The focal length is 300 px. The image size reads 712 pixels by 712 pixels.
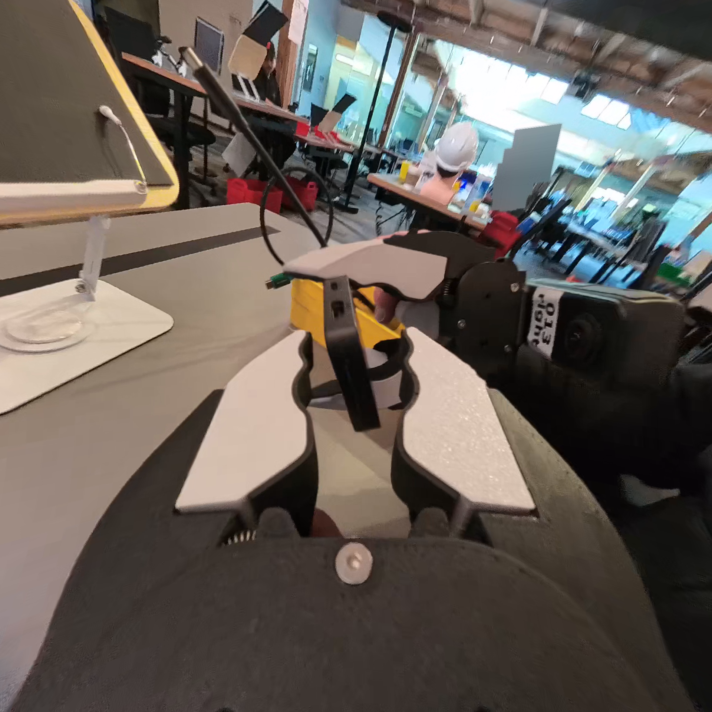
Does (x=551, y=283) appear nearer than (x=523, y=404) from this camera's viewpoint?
Yes

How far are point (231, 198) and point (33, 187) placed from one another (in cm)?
288.3

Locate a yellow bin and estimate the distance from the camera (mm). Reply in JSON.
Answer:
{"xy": [308, 308], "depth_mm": 478}

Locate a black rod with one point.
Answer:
(246, 127)

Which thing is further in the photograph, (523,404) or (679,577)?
(523,404)

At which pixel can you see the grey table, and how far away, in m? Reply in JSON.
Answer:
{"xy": [96, 424], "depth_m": 0.294}

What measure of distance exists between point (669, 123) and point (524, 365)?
24.495 feet

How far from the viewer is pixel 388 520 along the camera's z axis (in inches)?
12.18

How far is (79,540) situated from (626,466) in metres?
0.530

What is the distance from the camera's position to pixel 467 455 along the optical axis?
0.071 metres

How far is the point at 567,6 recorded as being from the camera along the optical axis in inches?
116.94

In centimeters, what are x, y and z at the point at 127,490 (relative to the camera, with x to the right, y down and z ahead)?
(-4.9, 2.9, 6.4)

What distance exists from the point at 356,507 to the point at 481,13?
764.9 centimetres

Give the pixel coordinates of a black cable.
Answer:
(262, 224)

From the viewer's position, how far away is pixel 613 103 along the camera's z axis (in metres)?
4.937

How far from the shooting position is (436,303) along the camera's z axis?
194 millimetres

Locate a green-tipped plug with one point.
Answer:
(278, 280)

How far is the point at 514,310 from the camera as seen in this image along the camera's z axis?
7.58 inches

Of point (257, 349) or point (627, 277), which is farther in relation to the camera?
point (627, 277)

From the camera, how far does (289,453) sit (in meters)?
0.072

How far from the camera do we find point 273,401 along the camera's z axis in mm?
87

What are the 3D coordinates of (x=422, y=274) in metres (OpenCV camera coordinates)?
(0.038, -0.047, 0.172)

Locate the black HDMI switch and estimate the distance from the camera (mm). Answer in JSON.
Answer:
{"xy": [348, 366], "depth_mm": 120}
